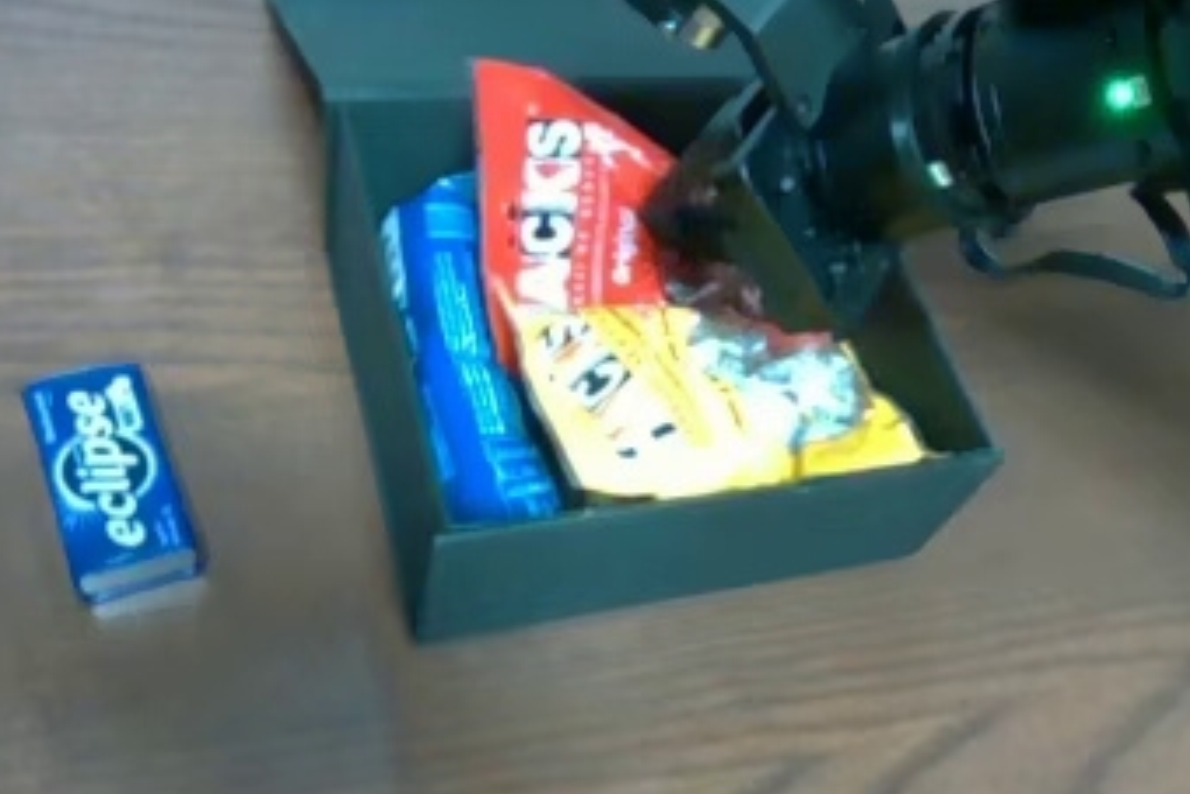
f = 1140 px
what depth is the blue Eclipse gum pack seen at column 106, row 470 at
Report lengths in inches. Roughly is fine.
About 15 in from the camera.

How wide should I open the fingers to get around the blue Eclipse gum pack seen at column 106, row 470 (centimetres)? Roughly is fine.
Around 4 cm, I'd say.

